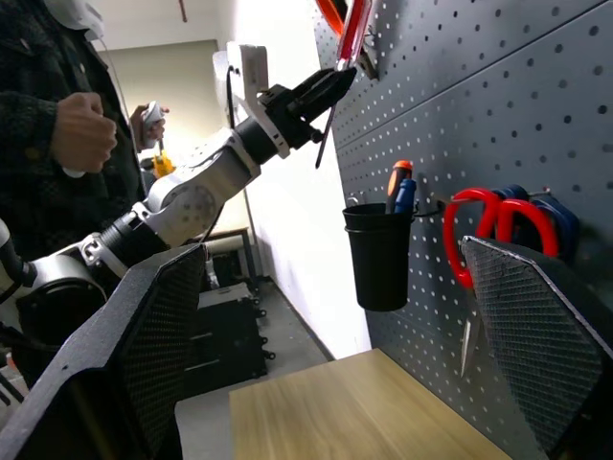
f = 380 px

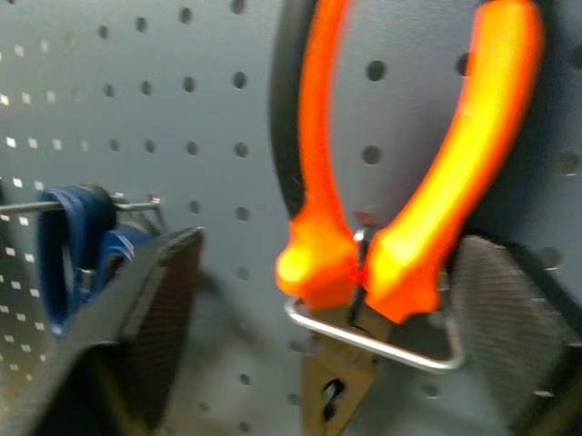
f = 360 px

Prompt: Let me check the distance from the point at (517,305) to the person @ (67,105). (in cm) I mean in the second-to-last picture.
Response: 70.5cm

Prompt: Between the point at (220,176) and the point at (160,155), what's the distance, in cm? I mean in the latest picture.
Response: 3.1cm

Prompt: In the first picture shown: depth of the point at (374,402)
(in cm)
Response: 55.1cm

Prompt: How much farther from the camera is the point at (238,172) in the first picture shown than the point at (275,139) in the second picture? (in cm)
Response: 30.2cm

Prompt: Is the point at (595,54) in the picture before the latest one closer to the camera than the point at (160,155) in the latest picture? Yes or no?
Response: No

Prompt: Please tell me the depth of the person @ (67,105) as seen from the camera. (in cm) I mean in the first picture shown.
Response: 60.3cm

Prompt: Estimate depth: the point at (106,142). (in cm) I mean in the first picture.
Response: 63.4cm

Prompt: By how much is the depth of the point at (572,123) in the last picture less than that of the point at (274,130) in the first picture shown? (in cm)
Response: 28.3cm

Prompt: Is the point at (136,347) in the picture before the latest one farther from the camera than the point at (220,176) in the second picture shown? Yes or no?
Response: No

